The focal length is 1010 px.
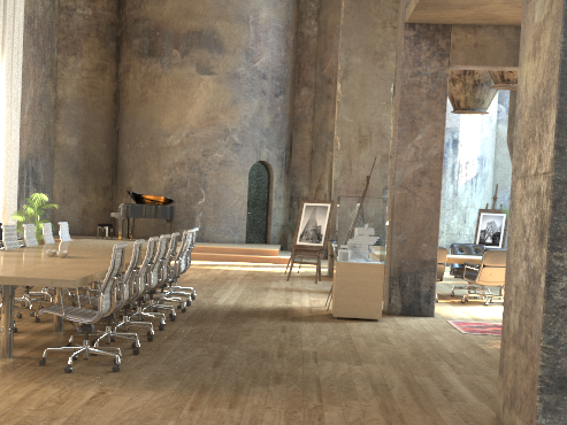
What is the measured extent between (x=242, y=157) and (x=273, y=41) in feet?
10.8

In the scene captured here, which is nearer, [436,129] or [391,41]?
[436,129]

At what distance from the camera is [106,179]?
28.5m

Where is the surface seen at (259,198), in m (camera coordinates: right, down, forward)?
(-0.68, -0.39, 27.93)

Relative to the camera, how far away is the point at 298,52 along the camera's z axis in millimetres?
28960

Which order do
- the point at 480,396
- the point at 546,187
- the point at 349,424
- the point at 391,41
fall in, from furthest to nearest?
the point at 391,41 > the point at 480,396 > the point at 349,424 > the point at 546,187

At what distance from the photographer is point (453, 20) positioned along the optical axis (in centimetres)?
1325

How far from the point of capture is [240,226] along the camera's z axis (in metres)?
27.4

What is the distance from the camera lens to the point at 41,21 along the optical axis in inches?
1007

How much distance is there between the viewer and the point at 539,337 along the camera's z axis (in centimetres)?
591

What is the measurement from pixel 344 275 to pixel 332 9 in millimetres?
16702

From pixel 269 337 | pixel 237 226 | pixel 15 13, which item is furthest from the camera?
pixel 237 226

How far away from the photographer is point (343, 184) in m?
20.5

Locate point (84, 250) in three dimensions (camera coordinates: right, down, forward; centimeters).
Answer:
(-232, 45, 1162)

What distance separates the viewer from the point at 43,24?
1012 inches

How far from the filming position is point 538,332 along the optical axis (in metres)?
5.95

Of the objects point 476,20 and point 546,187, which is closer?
point 546,187

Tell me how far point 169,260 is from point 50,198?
15.9 meters

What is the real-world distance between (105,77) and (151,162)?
297cm

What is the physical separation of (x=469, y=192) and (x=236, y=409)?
70.8 ft

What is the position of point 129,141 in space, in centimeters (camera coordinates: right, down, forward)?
(-428, -196, 2797)

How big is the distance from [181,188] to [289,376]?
1918cm

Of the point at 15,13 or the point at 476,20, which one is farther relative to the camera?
the point at 15,13
